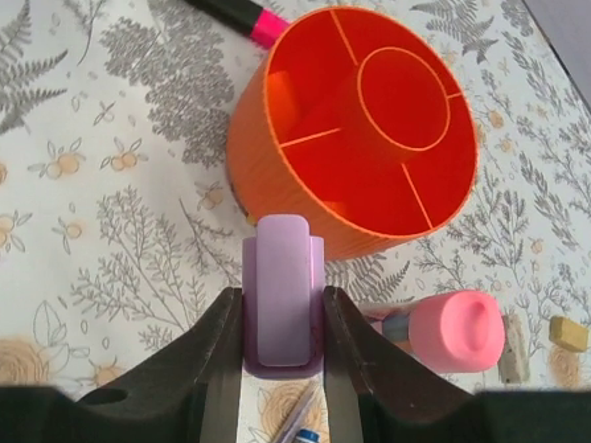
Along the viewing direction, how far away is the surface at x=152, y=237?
32.8 centimetres
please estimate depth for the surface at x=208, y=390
7.8 centimetres
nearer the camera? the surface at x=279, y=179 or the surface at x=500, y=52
the surface at x=279, y=179
